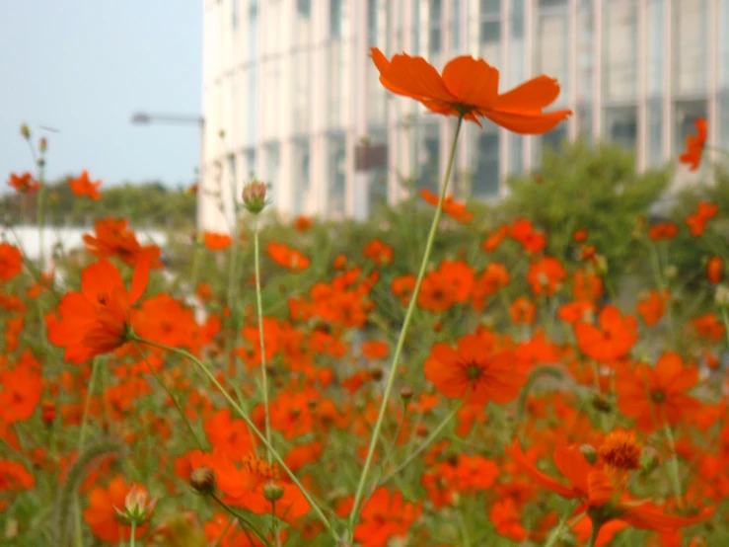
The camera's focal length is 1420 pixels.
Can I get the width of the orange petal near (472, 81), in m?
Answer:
It's about 0.019 meters across.
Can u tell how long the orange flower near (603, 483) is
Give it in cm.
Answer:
Best guess, 5.8 centimeters.
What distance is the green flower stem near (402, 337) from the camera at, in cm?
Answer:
Somewhere near 41.1 centimeters.
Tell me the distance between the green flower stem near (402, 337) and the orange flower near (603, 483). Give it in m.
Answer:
Roughly 0.070 meters.
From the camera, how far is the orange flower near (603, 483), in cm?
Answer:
I'd estimate 40.3 centimeters.
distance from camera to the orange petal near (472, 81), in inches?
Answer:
That's 17.9 inches.
